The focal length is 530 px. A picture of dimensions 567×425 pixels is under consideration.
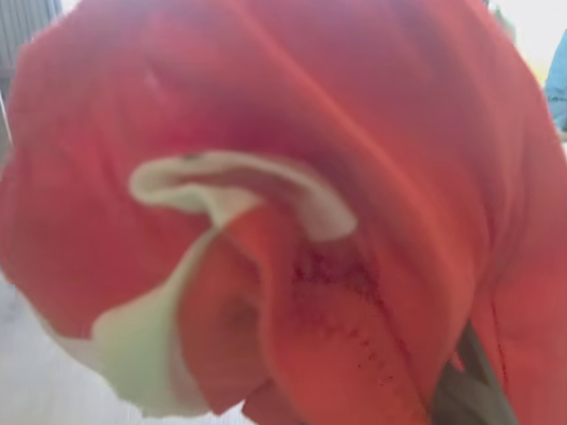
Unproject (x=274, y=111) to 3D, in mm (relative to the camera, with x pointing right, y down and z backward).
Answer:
(-1, -13, -72)

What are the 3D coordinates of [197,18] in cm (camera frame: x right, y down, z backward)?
(-1.1, -2.5, -7.6)

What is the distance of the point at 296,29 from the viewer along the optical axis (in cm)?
7.6

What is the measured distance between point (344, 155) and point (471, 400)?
3.7 centimetres

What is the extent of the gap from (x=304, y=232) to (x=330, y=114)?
16mm

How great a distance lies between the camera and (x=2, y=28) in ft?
10.36

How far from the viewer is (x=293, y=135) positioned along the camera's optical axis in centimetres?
7.2

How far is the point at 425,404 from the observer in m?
0.07

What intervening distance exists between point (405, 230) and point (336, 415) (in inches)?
1.02

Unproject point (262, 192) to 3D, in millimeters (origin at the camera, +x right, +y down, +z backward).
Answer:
(-3, -3, -75)

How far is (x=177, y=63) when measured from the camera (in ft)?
0.25

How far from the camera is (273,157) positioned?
7.3cm

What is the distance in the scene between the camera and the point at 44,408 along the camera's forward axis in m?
1.12

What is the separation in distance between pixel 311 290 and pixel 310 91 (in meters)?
0.03

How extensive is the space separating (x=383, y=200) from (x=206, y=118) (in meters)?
0.03

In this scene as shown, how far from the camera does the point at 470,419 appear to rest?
2.53 inches

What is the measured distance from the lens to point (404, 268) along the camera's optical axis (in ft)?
0.24
